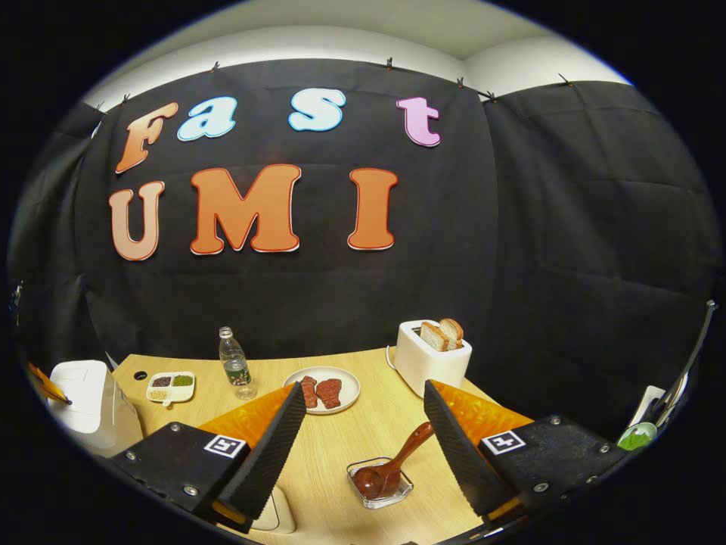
- What's the z-distance of the spot at (394, 172) from the camera?
- 78.6 centimetres
- Does the spot at (538, 191) lie farther from the camera than the spot at (359, 397)? (yes/no)
- yes
- dist the spot at (359, 397) to the spot at (260, 217)?
- 65.4 centimetres
- What's the 3D distance the spot at (162, 196) to the spot at (394, 172)?
- 82.2 centimetres
- Measure the spot at (286, 306) to the spot at (178, 206), straight line.
- 54.7 centimetres
- Is the spot at (260, 217) nearer than 30 centimetres to the camera or not? (yes/no)
- no
- depth of the spot at (162, 196)
- 56.9 centimetres
- i need the depth for the spot at (178, 206)
- 59.9 centimetres
